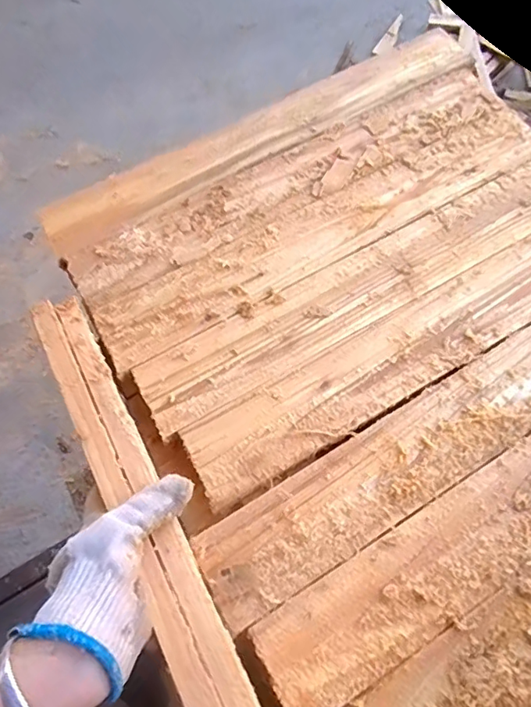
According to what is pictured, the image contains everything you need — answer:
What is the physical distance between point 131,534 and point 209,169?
0.374 metres

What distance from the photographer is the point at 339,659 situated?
345mm

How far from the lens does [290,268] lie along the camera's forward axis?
482mm

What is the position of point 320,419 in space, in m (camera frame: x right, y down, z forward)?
(0.045, 0.054, 0.418)

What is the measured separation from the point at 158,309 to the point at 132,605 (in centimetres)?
24.9

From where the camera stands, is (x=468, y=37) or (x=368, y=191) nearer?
(x=368, y=191)

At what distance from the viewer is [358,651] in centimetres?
34.7

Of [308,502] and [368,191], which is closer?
[308,502]

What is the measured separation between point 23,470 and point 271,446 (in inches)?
58.21

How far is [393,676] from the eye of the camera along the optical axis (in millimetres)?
341

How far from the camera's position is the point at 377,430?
41.3 cm

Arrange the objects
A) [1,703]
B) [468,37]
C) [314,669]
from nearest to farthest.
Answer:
[1,703]
[314,669]
[468,37]

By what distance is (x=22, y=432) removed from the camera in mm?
1658

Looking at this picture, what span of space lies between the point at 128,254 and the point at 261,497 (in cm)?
26.2

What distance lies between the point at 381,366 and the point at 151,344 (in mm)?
204

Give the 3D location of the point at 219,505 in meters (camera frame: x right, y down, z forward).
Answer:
(-0.035, 0.118, 0.394)

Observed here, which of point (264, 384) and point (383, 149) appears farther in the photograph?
point (383, 149)

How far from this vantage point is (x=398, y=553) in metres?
0.373

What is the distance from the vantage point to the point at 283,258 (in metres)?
0.486

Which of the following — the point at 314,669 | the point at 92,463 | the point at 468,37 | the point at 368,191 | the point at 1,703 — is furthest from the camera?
the point at 468,37

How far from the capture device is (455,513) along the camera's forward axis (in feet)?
1.260

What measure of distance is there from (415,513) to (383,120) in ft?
1.358

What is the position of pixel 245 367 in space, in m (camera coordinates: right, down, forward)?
(-0.017, 0.012, 0.441)
